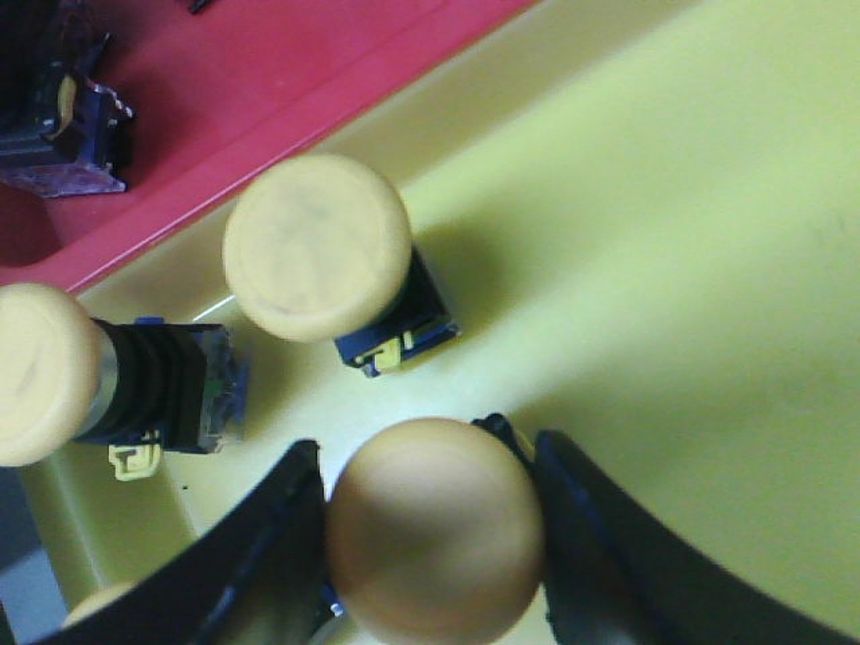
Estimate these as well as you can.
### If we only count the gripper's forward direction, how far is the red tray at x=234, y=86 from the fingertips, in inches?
5.6 in.

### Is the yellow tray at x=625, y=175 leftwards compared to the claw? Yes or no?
No.

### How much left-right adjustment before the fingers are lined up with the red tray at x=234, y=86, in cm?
7.0 cm to the left.

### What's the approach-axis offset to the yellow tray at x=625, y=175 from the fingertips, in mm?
102 mm.

